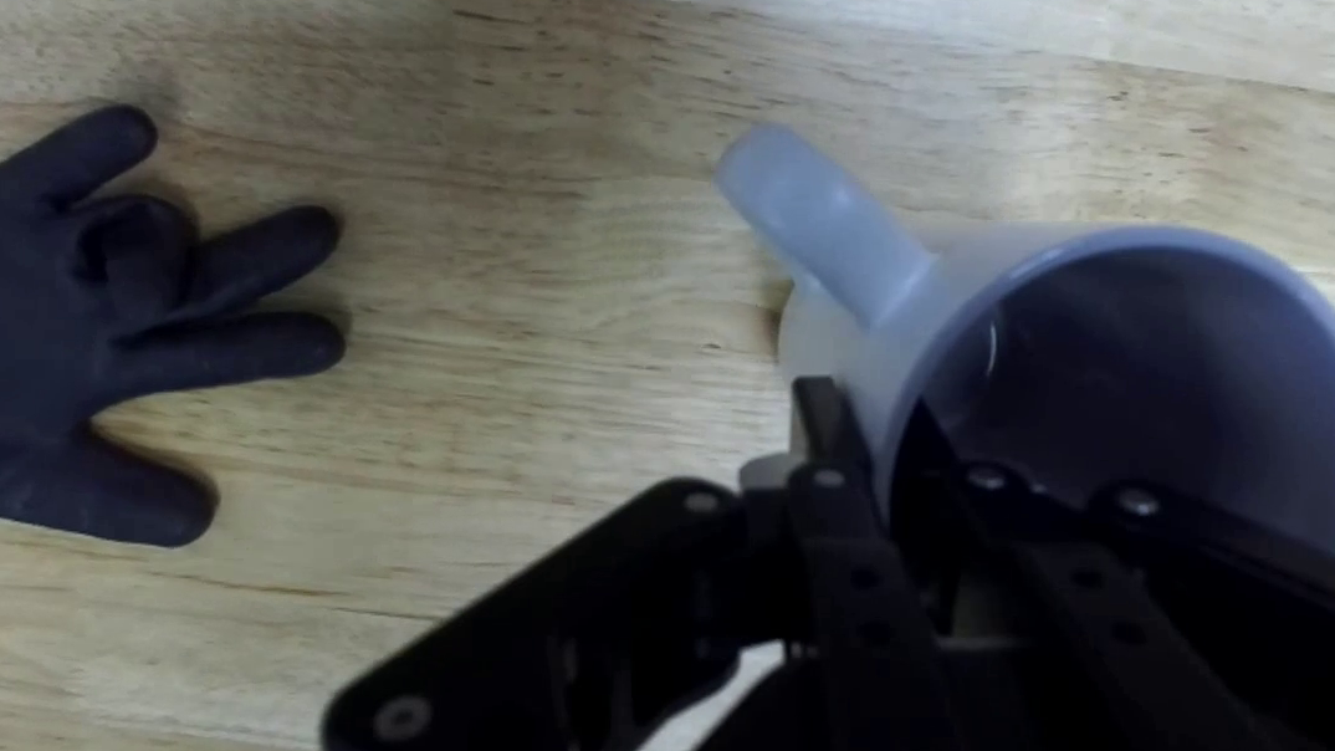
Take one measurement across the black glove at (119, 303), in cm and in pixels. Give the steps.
Actual span ≈ 13.1 cm
Endpoints: (119, 107), (119, 540)
Span in the image = 540 - 107 = 433 px
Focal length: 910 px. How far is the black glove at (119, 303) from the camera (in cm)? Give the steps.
Distance = focal length × actual span / span in the image = 910 × 13.1 / 433 = 27.5 cm
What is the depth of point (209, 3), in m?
0.271
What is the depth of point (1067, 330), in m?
0.230
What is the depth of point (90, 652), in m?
0.302
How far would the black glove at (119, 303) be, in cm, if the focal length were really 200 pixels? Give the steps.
Distance = focal length × actual span / span in the image = 200 × 13.1 / 433 = 6.1 cm
